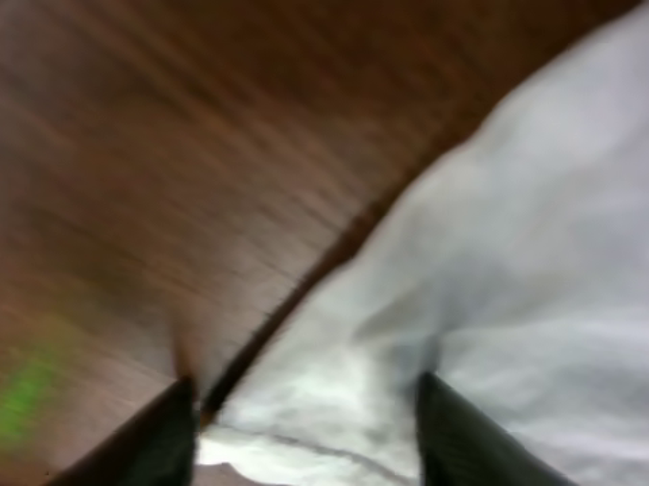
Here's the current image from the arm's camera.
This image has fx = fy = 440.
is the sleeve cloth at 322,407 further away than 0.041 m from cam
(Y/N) Y
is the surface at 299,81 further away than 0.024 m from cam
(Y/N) Y
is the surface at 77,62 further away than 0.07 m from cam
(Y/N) N
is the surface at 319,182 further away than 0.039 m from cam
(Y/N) Y
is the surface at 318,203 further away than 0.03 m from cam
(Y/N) Y
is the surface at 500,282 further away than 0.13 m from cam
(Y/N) N
